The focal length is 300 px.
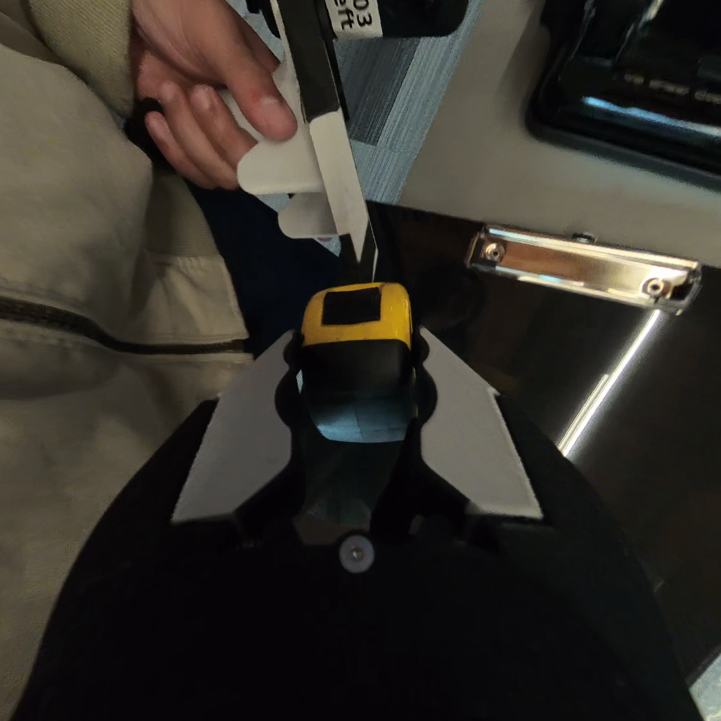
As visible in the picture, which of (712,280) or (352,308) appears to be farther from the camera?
(712,280)

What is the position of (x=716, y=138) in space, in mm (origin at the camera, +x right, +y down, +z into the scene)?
(174, -109, 148)

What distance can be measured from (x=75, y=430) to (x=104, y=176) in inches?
5.56

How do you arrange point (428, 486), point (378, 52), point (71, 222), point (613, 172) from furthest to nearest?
1. point (378, 52)
2. point (613, 172)
3. point (71, 222)
4. point (428, 486)

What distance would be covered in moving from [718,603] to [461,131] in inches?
12.49

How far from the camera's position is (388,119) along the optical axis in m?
0.986

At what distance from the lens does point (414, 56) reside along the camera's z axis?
0.956m

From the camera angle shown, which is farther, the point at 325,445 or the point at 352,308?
the point at 325,445

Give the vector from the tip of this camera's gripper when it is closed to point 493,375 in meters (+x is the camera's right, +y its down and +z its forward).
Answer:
(0.088, 0.025, 0.046)

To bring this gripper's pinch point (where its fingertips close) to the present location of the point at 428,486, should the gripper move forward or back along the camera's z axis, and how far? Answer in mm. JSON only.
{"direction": "back", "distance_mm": 82}

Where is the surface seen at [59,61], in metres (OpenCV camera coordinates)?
(-0.176, -0.174, 0.177)

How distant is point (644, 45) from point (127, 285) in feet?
1.021

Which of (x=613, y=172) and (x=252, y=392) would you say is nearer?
(x=252, y=392)

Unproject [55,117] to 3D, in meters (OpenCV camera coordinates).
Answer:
(-0.158, -0.126, 0.157)

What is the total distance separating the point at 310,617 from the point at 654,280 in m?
0.228

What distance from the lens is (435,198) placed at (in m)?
0.206

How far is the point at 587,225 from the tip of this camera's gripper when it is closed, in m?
0.156

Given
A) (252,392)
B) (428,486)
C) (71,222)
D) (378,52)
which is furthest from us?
(378,52)

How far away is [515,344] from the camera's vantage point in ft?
0.638

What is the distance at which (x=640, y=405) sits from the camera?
176 mm

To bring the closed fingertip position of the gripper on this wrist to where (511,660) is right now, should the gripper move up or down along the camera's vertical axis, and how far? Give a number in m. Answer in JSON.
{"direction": "down", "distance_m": 0.055}

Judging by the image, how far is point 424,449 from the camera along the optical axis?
0.245 feet

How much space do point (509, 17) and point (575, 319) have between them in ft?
0.632

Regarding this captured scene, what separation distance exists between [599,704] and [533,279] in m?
0.195

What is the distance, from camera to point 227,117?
167 mm

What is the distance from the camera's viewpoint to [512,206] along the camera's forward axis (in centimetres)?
19.3

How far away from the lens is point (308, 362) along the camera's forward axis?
125 millimetres
